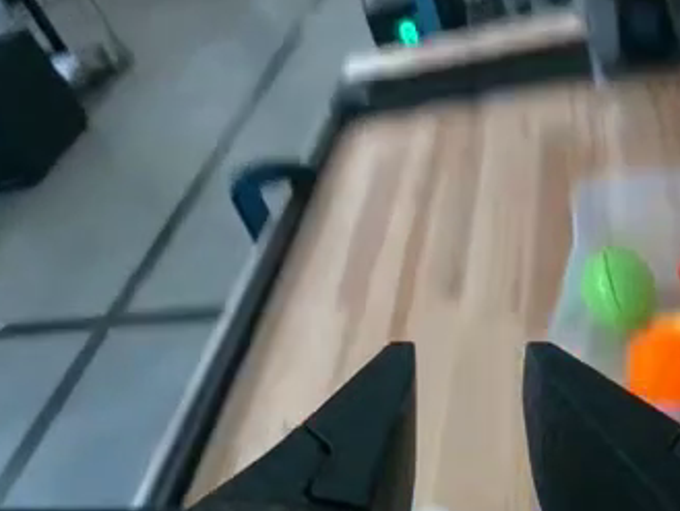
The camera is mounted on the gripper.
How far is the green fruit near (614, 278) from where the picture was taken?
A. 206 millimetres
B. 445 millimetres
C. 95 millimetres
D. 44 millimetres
B. 445 millimetres
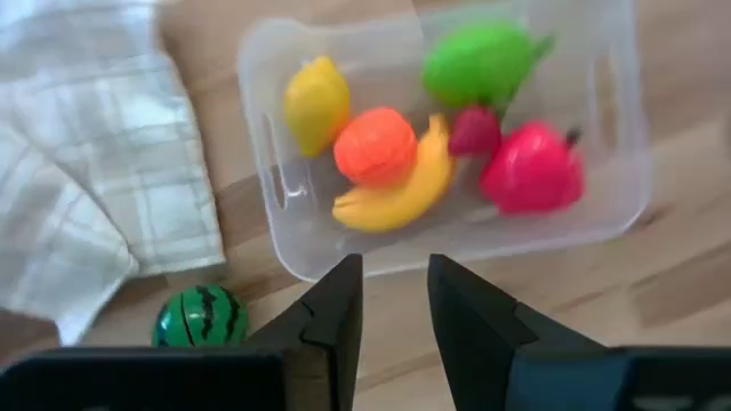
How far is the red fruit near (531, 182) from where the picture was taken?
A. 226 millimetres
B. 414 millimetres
A. 226 millimetres
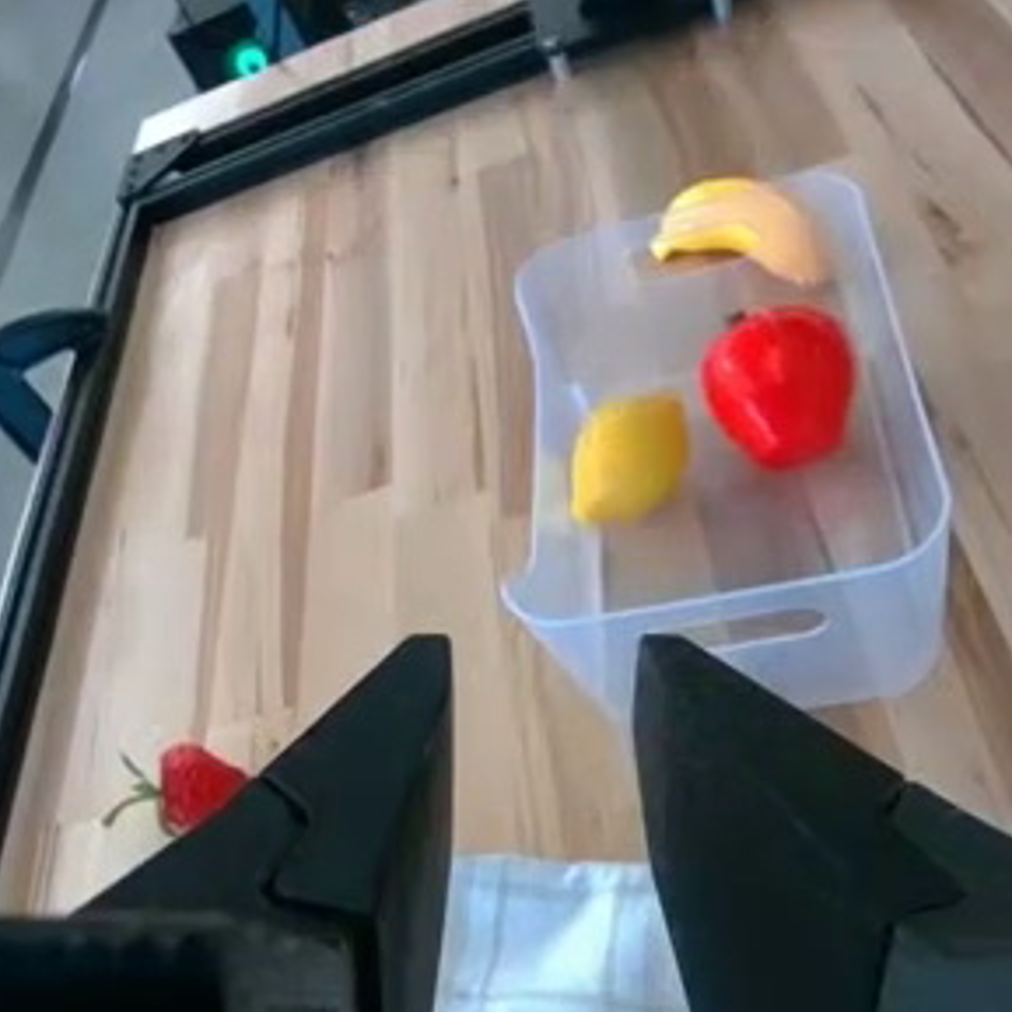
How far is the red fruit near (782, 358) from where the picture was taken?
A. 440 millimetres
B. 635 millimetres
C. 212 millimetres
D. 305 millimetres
A. 440 millimetres
